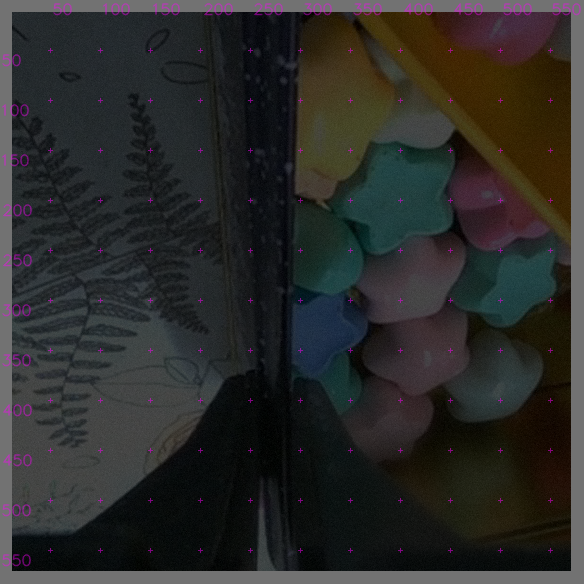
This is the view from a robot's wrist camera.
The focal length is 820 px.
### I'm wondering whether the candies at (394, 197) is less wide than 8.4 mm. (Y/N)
N

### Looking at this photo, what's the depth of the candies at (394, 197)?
Around 138 mm

